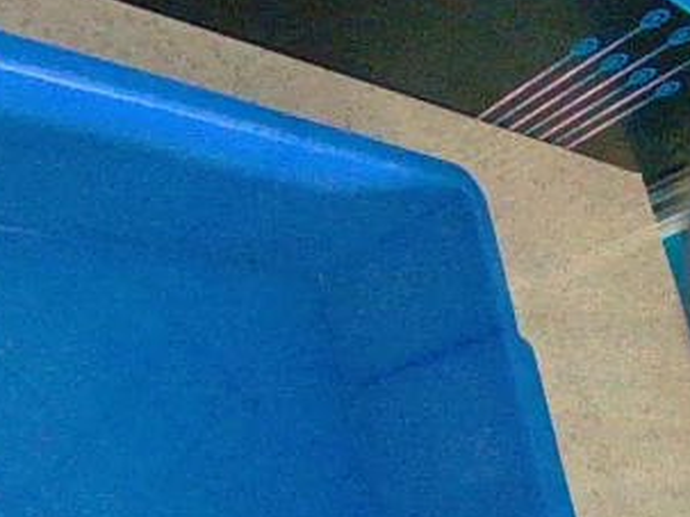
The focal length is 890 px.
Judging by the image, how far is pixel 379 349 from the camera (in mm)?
400

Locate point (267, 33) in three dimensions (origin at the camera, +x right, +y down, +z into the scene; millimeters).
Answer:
(-41, -117, 477)

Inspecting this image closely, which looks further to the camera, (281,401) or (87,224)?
(281,401)

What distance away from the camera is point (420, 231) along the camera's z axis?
391 mm

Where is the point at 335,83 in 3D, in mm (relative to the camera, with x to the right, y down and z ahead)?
(-6, -100, 523)

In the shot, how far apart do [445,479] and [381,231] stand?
11.1 cm

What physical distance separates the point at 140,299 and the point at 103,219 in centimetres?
3.8

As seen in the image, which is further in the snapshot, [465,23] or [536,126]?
[536,126]

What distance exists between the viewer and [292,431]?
38.5 centimetres

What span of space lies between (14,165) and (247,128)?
78mm

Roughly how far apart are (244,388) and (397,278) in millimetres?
83

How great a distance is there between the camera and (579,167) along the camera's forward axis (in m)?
0.70

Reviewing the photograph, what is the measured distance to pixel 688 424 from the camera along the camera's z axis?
0.67 meters

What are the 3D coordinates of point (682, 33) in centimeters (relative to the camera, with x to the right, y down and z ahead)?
(21.0, -13.9, 58.0)

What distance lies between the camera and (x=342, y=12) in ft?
1.56

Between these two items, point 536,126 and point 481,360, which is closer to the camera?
point 481,360

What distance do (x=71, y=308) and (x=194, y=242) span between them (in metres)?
0.06

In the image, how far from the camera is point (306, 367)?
1.329ft

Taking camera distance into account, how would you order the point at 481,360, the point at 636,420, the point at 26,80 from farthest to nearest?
1. the point at 636,420
2. the point at 481,360
3. the point at 26,80

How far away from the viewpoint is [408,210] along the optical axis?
388mm

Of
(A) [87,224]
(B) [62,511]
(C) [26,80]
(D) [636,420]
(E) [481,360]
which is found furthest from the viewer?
(D) [636,420]

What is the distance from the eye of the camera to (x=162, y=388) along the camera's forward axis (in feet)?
1.14

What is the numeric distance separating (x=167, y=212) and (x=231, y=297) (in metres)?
0.06
